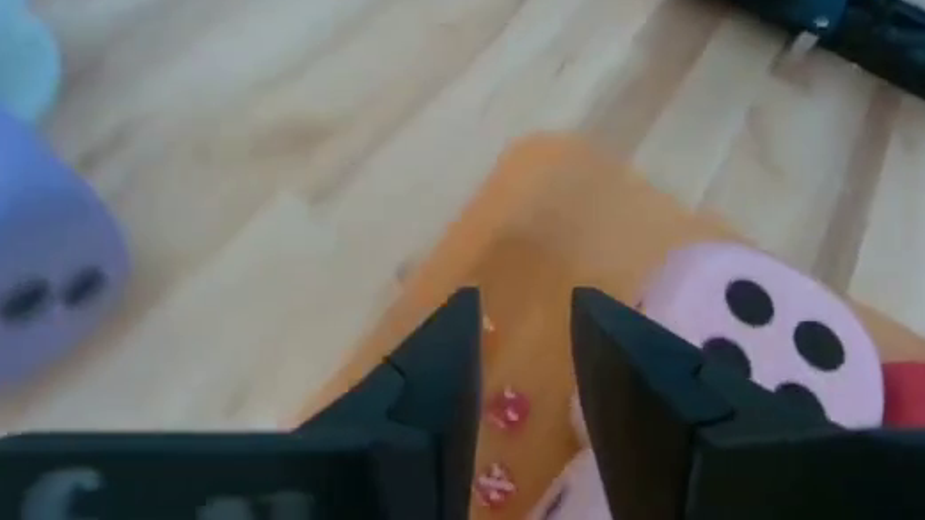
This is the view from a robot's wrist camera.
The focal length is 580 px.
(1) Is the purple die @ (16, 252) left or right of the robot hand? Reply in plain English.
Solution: With the gripper as reference, the purple die @ (16, 252) sits to the left.
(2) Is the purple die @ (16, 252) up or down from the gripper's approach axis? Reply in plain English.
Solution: In the end effector's frame, pointing straight at the purple die @ (16, 252) requires the gripper to move down.
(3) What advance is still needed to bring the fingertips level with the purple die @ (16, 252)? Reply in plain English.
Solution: Only counting the approach direction, the purple die @ (16, 252) is forward of the fingertip plane by 6.9 cm.
